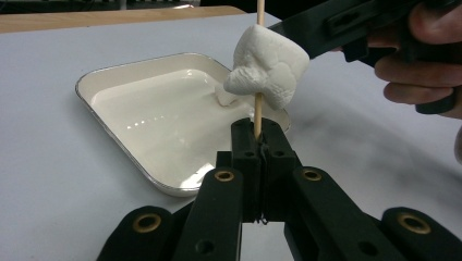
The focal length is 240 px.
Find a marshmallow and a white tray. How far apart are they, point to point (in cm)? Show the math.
Marshmallow: pixel (271, 61), depth: about 9.3 cm
White tray: pixel (149, 99), depth: about 22.7 cm
Difference across the image: about 9.4 cm
Depth difference = 22.7 - 9.3 = 13.4 cm
Total distance = sqrt(difference across the image^2 + depth difference^2) = sqrt(9.4^2 + 13.4^2) = 16.4 cm
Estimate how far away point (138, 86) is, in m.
0.237
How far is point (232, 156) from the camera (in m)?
0.081
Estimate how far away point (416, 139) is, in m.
0.300
